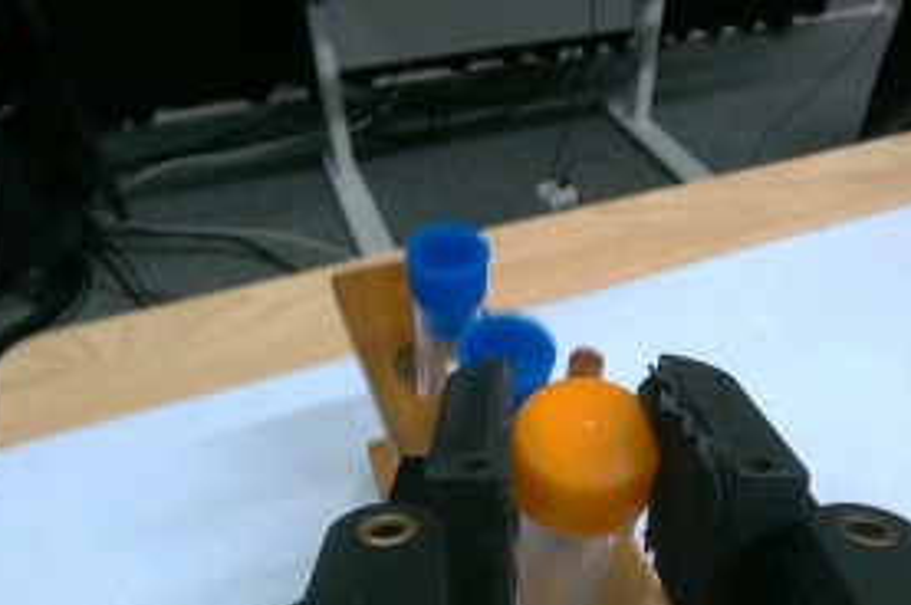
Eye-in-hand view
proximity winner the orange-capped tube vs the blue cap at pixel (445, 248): The orange-capped tube.
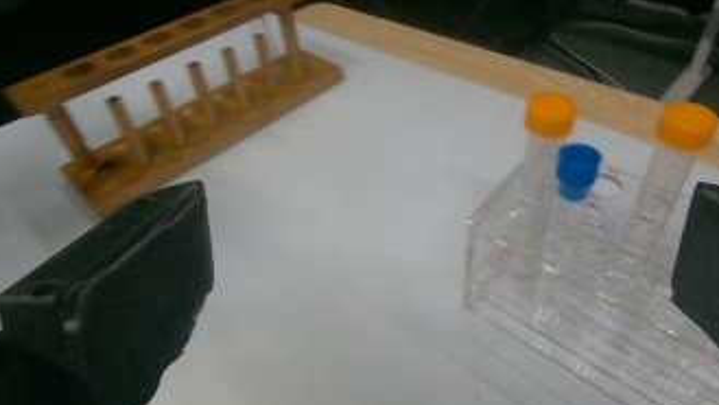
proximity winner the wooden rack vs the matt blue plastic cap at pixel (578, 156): The matt blue plastic cap.
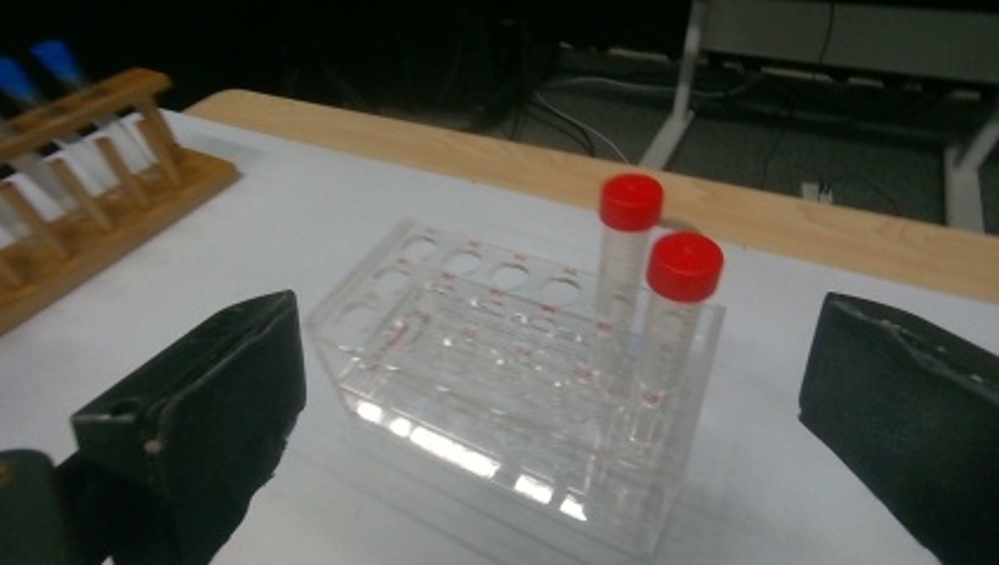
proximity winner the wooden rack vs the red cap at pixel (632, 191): The red cap.
